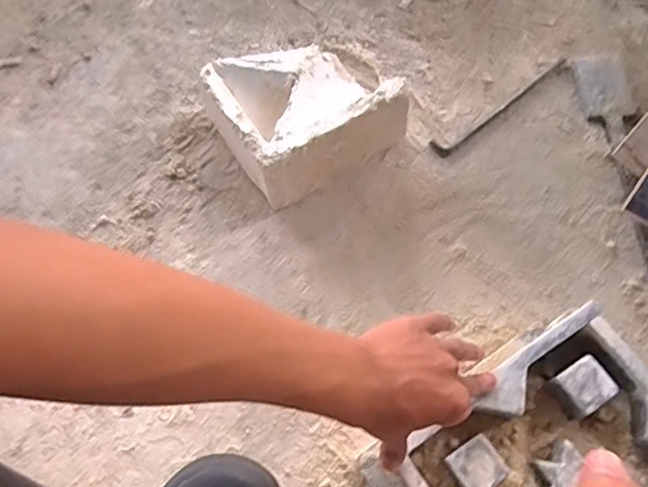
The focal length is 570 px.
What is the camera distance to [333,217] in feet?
2.292

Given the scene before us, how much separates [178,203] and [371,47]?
0.353 m

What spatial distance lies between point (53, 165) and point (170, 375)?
0.592m

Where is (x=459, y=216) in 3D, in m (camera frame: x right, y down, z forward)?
(0.165, -0.033, 0.697)

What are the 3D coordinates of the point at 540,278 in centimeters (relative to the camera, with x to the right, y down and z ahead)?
(25.3, 4.1, 66.9)

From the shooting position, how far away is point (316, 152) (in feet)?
2.147

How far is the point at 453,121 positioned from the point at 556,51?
0.607 ft

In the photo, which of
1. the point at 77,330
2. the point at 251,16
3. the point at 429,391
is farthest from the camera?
the point at 251,16

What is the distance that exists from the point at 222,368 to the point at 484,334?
43.7 cm

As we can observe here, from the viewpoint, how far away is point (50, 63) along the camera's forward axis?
81.4 centimetres

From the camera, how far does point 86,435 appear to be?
596 mm

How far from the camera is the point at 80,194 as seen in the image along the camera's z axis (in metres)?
0.727

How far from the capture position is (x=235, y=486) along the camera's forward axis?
1.683 feet

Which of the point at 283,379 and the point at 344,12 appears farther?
the point at 344,12

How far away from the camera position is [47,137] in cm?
76.5

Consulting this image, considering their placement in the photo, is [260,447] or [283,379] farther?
[260,447]

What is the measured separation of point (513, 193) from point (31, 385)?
616 mm

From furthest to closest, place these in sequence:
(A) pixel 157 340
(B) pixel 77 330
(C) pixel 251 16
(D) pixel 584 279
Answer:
(C) pixel 251 16 > (D) pixel 584 279 > (A) pixel 157 340 > (B) pixel 77 330

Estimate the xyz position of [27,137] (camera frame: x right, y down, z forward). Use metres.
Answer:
(-0.396, -0.142, 0.764)

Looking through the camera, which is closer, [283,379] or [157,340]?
[157,340]

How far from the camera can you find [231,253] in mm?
681

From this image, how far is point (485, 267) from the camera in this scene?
26.52 inches

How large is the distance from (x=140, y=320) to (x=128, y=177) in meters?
0.543
